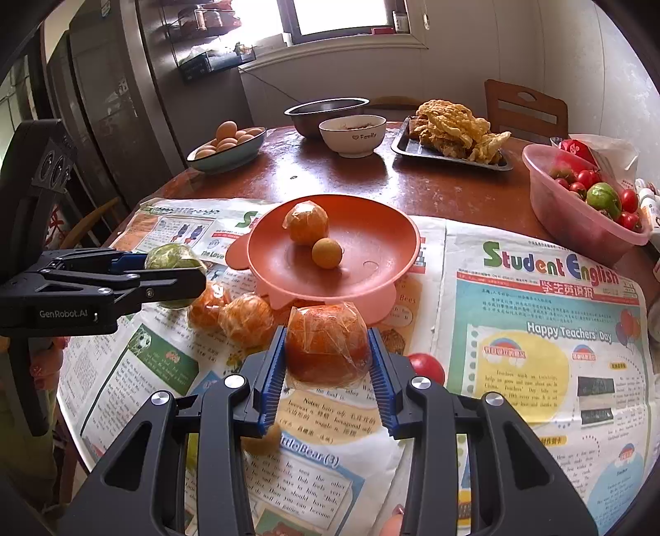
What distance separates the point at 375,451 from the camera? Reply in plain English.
The point at 375,451 has a depth from the camera of 4.6 inches.

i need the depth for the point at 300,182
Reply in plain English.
From where the picture was taken, the point at 300,182 is about 14.1 inches away.

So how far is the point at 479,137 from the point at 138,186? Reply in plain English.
Straight-line distance, the point at 479,137 to the point at 138,186: 46.6 inches.

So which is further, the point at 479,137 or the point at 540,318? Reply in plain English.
As for the point at 479,137 and the point at 540,318, the farther away is the point at 479,137.

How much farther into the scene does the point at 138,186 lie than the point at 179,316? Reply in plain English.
The depth gap between the point at 179,316 and the farther point at 138,186 is 24.0 inches.

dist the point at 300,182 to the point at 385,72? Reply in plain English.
The distance of the point at 300,182 from the point at 385,72 is about 37.9 inches.

